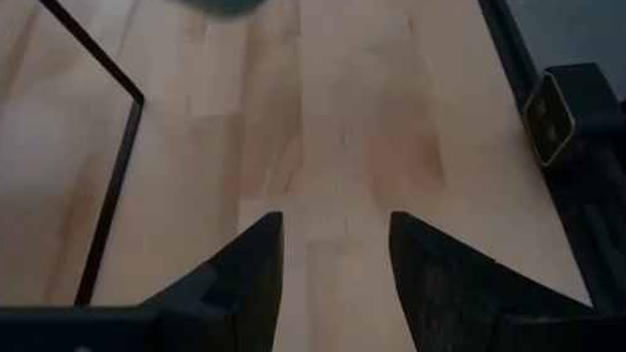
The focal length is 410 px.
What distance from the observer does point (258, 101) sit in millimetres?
329

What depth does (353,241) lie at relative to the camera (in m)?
0.26

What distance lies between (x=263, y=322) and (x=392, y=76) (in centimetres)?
27.0

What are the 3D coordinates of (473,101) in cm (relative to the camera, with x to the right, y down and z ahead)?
(11.6, -5.4, 29.3)

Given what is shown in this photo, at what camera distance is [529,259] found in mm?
235

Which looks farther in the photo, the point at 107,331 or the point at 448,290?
the point at 448,290

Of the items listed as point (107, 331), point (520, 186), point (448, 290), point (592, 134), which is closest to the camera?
point (107, 331)

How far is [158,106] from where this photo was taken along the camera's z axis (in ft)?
1.14

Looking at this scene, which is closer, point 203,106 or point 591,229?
point 591,229

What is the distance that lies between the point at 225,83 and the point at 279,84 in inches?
1.98

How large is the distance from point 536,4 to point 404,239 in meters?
1.57

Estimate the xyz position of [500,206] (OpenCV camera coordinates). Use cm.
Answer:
(11.7, 1.9, 25.3)

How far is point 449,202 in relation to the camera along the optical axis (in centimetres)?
26.0

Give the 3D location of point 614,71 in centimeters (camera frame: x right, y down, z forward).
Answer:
(87.8, -30.4, 117.1)

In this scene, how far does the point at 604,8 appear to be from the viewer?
129.2 centimetres

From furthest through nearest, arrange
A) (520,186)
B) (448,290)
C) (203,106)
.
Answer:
(203,106) > (520,186) > (448,290)

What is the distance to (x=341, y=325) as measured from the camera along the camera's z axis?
0.773ft

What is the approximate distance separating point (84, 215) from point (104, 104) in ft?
0.36

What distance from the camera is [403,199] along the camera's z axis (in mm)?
267

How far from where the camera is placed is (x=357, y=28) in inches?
13.80

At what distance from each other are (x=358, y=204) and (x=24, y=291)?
0.24 m

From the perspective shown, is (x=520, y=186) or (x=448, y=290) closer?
(x=448, y=290)

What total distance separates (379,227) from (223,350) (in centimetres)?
21.4
